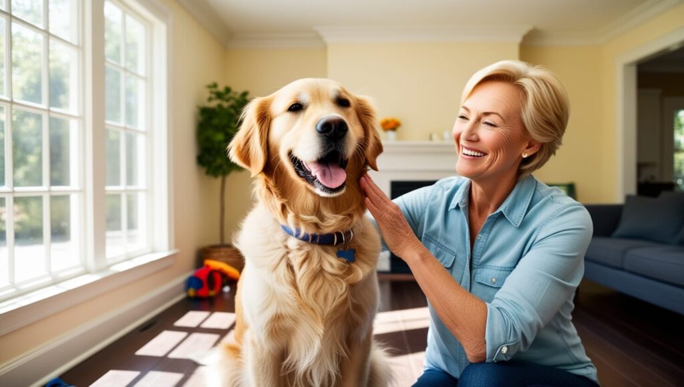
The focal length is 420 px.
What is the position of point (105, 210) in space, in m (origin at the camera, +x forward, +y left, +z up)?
(2.64, 1.47, -0.10)

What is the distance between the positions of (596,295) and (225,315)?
3.21 metres

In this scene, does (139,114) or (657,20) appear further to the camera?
(657,20)

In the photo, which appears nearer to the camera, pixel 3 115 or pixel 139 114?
pixel 3 115

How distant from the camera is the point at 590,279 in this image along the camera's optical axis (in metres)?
3.65

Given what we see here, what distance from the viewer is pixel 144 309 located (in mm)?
3016

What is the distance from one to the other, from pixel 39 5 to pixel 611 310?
4.27m

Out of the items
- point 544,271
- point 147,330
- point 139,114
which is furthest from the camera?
point 139,114

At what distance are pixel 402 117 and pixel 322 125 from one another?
13.2 ft

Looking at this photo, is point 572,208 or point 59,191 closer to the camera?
point 572,208

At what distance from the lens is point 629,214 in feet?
12.6

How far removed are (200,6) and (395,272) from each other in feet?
11.2

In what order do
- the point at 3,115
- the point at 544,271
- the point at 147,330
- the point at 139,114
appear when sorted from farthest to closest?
1. the point at 139,114
2. the point at 147,330
3. the point at 3,115
4. the point at 544,271

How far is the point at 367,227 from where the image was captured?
135cm

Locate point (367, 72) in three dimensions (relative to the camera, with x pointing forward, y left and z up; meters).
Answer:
(5.03, -0.30, 1.44)

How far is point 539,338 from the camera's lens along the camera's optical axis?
1.18 meters

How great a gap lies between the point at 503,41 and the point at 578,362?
4524mm

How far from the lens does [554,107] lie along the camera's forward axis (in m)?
1.20

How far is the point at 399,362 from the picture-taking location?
225 centimetres

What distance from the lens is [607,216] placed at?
402 cm

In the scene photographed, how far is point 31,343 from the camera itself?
1.97m

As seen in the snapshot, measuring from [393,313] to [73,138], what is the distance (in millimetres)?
2427

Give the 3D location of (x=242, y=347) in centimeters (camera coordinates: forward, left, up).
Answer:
(139, 33, -51)
